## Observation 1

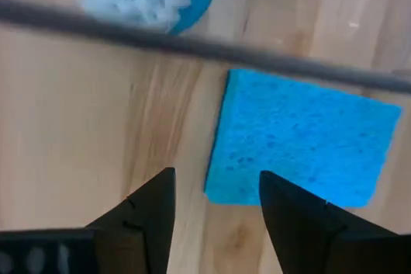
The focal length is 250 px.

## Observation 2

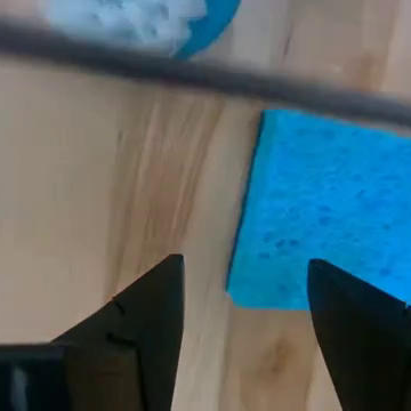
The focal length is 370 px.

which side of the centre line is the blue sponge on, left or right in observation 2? right
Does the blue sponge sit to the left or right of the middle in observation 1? right
